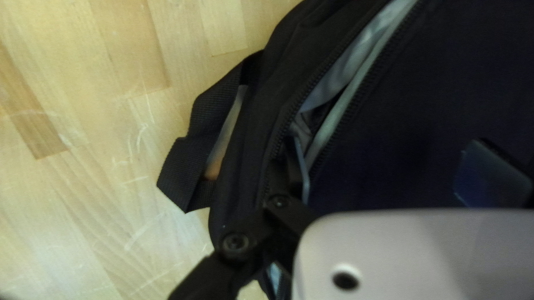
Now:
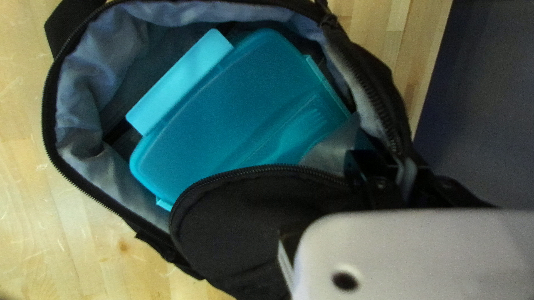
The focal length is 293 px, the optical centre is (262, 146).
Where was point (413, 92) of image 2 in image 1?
out of view
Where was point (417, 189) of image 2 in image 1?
on the gripper
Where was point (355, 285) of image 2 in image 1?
on the gripper
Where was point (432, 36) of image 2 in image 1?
out of view
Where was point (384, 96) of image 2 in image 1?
moved
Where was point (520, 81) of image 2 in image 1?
out of view
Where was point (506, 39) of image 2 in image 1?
out of view
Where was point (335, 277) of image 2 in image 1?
on the gripper
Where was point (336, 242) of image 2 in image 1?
on the gripper
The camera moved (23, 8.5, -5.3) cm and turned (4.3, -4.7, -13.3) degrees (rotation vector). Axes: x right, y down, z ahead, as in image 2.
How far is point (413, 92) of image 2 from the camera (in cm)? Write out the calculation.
Same point in image 1: out of view, so can't triangulate
Estimated depth ~ 44.3 cm
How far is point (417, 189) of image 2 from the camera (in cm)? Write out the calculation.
Same point in image 1: it moves with the camera, so can't triangulate
Estimated depth ~ 11.9 cm
